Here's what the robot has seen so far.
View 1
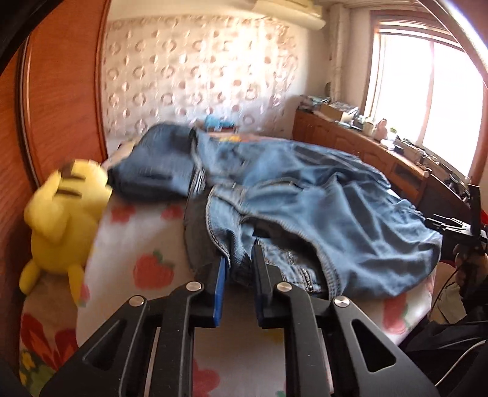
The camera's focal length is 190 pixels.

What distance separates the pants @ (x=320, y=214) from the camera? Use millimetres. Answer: 251 millimetres.
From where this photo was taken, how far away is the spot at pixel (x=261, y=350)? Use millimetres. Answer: 126 millimetres.
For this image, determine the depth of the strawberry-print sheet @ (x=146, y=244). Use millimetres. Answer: 199 millimetres.
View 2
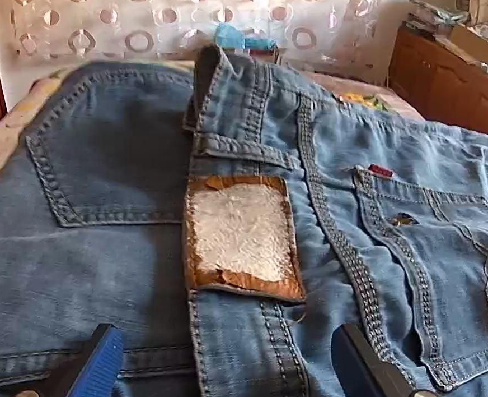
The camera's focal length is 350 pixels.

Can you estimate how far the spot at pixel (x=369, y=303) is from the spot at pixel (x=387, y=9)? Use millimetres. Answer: 2140 millimetres.
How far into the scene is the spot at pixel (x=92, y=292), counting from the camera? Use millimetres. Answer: 112 millimetres.
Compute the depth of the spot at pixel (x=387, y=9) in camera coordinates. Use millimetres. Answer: 1727 millimetres.
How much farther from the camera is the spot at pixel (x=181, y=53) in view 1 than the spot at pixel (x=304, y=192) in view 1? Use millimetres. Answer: 1078 millimetres.
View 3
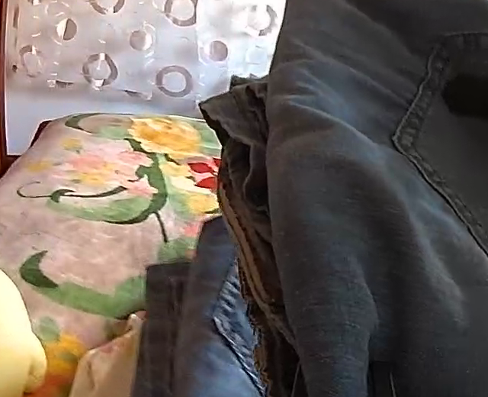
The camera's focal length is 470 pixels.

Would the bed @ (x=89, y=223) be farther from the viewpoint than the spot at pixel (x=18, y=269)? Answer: Yes.
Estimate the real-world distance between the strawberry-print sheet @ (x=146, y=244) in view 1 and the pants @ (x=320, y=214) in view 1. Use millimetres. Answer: 231 millimetres.
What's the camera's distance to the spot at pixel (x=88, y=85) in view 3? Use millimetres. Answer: 1894 millimetres.
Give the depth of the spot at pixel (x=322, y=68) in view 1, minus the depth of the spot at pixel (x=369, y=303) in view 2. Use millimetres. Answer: 1626 millimetres.
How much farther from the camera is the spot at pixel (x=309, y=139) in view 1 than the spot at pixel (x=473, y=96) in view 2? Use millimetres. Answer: 599 millimetres.
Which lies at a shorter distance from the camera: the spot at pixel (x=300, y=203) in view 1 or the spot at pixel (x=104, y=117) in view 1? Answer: The spot at pixel (x=300, y=203) in view 1.
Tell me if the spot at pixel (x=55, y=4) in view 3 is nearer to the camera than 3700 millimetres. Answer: Yes.
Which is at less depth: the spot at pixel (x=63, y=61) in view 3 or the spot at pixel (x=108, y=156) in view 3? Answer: The spot at pixel (x=108, y=156) in view 3.
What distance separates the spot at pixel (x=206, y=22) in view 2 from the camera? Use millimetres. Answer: 1674 millimetres.
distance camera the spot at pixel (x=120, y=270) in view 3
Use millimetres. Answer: 674 millimetres.
